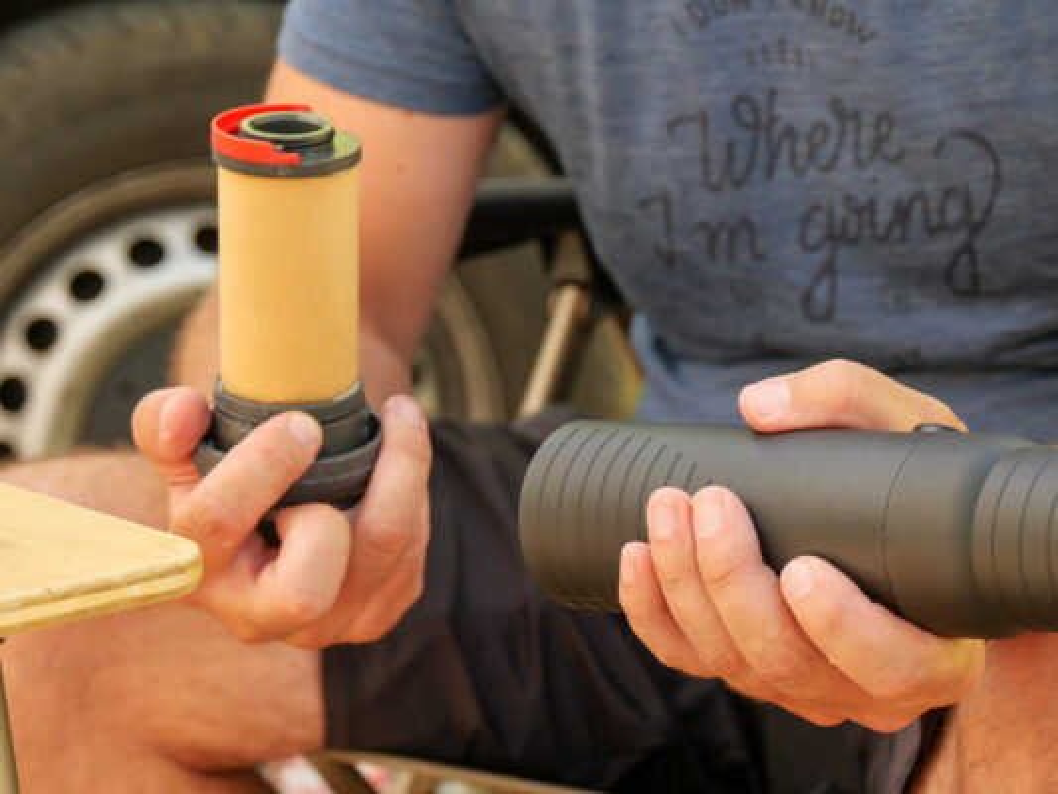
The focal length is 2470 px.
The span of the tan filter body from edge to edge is 5.2cm.
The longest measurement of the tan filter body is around 8.5cm.
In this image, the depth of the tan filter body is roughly 93.9cm.
